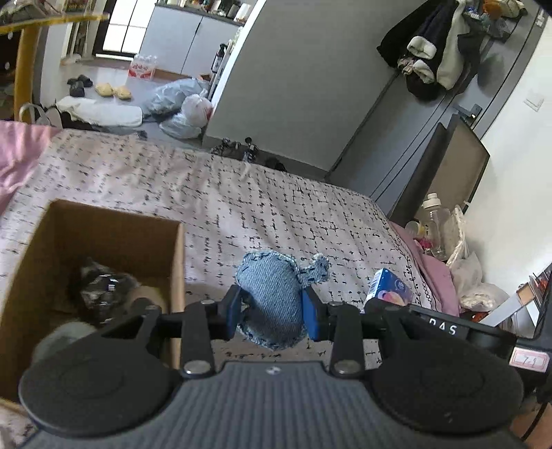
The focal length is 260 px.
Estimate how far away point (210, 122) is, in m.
1.377
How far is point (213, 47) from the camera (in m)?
1.897
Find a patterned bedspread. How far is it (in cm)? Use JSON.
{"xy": [234, 208], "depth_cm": 46.0}
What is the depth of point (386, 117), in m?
1.365
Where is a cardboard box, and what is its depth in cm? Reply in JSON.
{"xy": [144, 247], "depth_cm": 25.3}
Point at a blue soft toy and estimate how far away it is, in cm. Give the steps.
Pixel: (273, 278)
Endpoints: (276, 349), (283, 254)
Span in the image = √((283 - 276)² + (349 - 254)²) = 95 px
True span ≈ 5.6 cm
Distance from the camera = focal length · true span / span in the image = 260 · 5.6 / 95 = 15.3 cm
